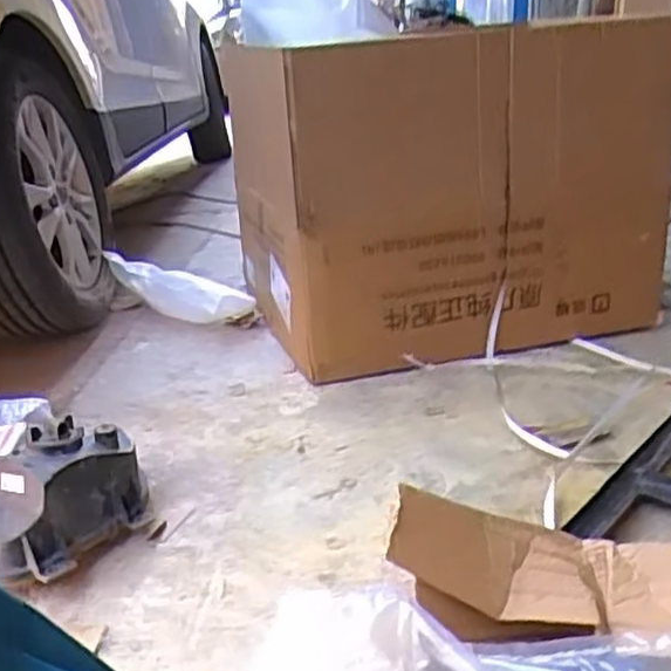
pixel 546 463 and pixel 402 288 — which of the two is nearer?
pixel 546 463

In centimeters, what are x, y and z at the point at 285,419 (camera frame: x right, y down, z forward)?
(-8.6, 14.3, 137.3)

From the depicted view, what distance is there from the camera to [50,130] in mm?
2032

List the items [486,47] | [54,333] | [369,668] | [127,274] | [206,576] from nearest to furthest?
[369,668] → [206,576] → [486,47] → [54,333] → [127,274]

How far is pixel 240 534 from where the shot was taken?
1.072m

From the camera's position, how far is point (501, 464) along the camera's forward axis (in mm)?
1201

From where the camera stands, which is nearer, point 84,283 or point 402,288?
point 402,288

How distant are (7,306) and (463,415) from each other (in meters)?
0.979

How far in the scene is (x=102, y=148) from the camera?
7.526 ft

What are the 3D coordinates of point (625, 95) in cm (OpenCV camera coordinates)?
(51.8, -42.8, 149.5)

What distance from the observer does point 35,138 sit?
191.4 centimetres

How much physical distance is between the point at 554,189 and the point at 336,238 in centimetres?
42.2

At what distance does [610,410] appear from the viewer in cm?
133.6

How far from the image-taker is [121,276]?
199.6 cm

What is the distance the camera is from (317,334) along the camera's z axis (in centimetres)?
152.7

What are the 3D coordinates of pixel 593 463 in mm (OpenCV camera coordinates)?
(370, 184, 1178)

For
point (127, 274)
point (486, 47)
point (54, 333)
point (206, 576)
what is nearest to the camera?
point (206, 576)

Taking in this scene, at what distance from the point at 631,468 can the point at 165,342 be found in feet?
3.271

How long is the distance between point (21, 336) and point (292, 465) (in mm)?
845

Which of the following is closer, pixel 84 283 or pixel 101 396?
pixel 101 396

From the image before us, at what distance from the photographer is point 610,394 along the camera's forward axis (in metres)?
1.395

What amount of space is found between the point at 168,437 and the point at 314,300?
366 millimetres

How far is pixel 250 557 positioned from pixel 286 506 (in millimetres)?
121
